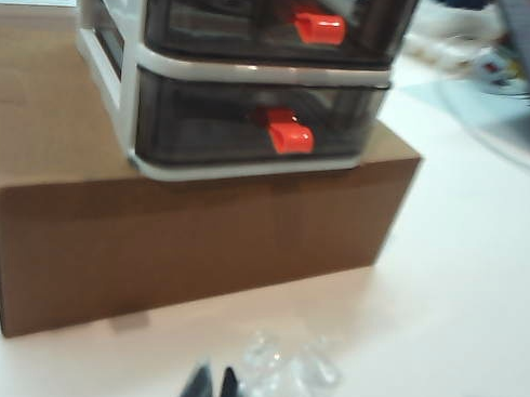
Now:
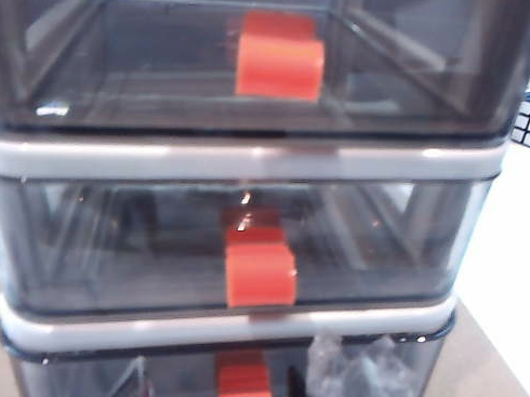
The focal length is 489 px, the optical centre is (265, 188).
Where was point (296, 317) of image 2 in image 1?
[319, 71]
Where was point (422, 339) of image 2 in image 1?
[378, 95]
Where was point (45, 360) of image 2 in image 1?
[177, 88]
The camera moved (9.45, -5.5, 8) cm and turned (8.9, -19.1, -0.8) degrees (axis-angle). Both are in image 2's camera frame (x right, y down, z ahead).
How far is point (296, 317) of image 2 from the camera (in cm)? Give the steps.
Same point in image 1: (319, 71)
Lens distortion: small
Corrected for the turn = (319, 71) rotated by (-8.9, 19.1, 0.8) degrees = (495, 144)
Parallax in x = 495 - 296 = 199 px
Pixels from centre = 495 - 265 = 230 px
Depth = (focal length * move right - pixels from centre * move ahead) / parallax = (489 * 9.45 - 230 * 8) / 199 = (4621.05 - 1840) / 199 = 2781.05 / 199 = 14.0 cm
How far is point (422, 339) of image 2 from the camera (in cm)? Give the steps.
Same point in image 1: (378, 95)
Lens distortion: small
Corrected for the turn = (378, 95) rotated by (-8.9, 19.1, 0.8) degrees = (569, 168)
Parallax in y = 168 - 339 = -171 px
Pixels from centre = 168 - 188 = -20 px
Depth = (focal length * move down - pixels from centre * move ahead) / parallax = (489 * (-5.5) - (-20) * 8) / (-171) = (-2689.5 - (-160)) / (-171) = -2529.5 / (-171) = 14.8 cm
